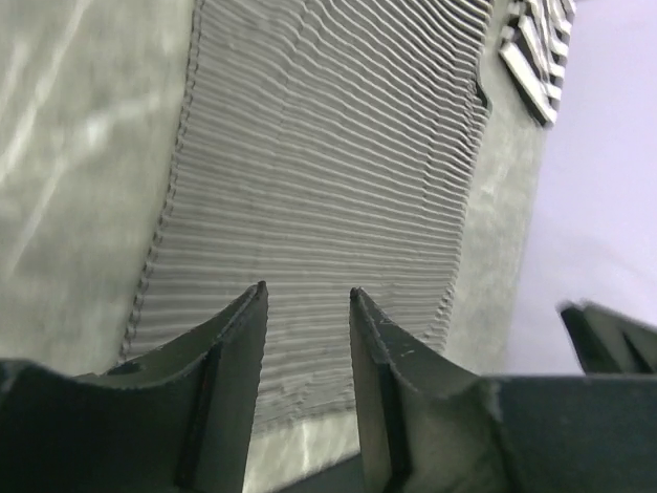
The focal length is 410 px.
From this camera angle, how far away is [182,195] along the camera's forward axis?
9.84 inches

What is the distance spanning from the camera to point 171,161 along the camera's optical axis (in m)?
0.241

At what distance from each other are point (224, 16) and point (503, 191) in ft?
1.643

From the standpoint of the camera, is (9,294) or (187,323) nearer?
(9,294)

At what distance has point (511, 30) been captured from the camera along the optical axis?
20.95 inches

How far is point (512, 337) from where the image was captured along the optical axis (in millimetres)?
755

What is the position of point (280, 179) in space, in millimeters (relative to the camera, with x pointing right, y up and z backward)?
(-36, 49, -303)

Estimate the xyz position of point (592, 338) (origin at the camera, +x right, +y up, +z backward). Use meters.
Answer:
(0.237, -0.082, -0.366)

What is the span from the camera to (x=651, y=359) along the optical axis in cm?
34.8

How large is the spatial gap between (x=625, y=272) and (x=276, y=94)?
0.644 m

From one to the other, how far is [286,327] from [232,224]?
10.1 cm

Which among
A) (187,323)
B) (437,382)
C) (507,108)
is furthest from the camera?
(507,108)

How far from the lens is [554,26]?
2.015ft

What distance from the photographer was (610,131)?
682 millimetres

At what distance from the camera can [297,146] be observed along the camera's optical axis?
0.310 metres

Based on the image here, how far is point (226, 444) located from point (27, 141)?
0.593ft

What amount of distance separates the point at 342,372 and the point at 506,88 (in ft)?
1.483

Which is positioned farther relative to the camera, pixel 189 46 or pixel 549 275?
pixel 549 275

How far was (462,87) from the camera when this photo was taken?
481 millimetres

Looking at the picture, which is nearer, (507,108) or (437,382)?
(437,382)

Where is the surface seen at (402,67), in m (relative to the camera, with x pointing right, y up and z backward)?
(0.071, 0.170, -0.390)

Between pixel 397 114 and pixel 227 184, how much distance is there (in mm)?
202

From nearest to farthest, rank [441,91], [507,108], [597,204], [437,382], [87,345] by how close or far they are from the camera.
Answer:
[437,382], [87,345], [441,91], [507,108], [597,204]
